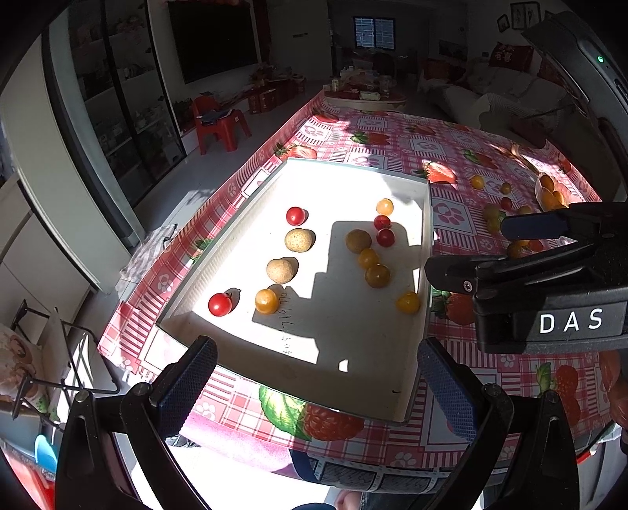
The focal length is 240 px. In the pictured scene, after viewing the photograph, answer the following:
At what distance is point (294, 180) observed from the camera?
0.33 metres

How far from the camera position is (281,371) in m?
0.17

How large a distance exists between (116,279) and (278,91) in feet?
10.05

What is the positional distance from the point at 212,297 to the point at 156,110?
2.01 metres

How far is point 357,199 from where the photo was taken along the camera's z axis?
306 millimetres

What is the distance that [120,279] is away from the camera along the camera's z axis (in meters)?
1.00

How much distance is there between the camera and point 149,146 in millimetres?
1343

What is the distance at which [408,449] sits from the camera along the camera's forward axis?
13.1cm

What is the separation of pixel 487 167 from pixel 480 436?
52.6 cm

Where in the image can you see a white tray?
(426,220)

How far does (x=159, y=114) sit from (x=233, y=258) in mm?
1977

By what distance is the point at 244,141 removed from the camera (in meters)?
1.93

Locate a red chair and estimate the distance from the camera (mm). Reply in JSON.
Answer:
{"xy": [220, 126], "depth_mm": 1635}

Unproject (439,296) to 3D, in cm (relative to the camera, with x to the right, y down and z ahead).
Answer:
(11.9, 2.7, 21.2)

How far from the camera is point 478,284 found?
77 mm

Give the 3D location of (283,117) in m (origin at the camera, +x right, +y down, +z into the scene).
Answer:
(-0.378, -1.709, 2.346)

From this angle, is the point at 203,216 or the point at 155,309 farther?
the point at 203,216

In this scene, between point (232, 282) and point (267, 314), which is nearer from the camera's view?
point (267, 314)

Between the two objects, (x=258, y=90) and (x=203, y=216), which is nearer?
(x=203, y=216)
